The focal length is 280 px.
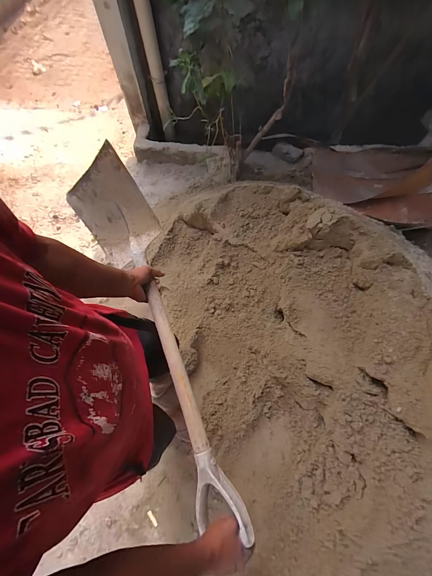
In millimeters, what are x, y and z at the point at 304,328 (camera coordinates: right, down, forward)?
(369, 169, 1166)

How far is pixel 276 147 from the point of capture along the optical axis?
1.84m

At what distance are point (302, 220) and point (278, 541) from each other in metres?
1.28

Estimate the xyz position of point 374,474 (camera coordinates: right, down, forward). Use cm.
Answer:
(57.4, 67.3, 100.6)

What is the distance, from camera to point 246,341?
1286mm

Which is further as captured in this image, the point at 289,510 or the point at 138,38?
the point at 138,38

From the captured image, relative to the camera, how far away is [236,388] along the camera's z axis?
1.28m

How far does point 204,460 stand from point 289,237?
955mm

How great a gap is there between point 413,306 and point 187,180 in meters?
1.56

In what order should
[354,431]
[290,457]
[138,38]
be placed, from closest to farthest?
[354,431]
[290,457]
[138,38]

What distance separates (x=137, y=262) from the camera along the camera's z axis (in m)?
0.78

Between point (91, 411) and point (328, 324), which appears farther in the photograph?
point (328, 324)

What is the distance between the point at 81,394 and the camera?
310 millimetres

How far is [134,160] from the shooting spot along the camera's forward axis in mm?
2159

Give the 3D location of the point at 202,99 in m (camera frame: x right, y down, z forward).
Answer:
(-0.062, -0.877, 1.293)

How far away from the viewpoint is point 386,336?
3.306ft

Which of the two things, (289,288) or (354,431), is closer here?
(354,431)

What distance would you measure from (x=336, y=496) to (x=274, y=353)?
22.00 inches

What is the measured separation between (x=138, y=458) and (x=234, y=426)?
79.5cm

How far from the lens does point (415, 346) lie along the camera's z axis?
950mm

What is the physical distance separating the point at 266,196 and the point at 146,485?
1471 mm

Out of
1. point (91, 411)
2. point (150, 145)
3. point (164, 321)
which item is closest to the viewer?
point (91, 411)

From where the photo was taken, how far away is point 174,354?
0.68 meters
